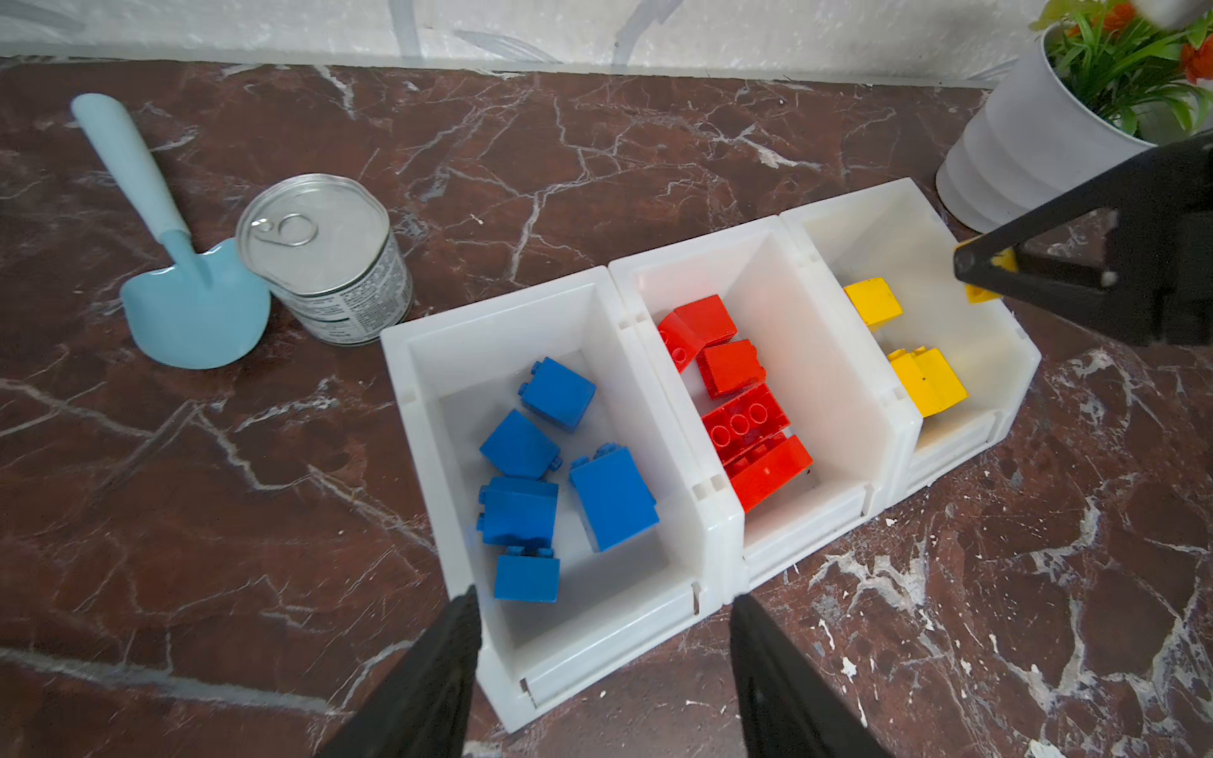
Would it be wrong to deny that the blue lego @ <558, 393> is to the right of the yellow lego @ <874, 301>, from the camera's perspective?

no

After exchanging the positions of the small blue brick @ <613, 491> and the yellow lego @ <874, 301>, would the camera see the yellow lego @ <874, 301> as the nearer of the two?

yes

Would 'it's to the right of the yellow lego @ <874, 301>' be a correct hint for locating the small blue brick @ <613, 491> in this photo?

no

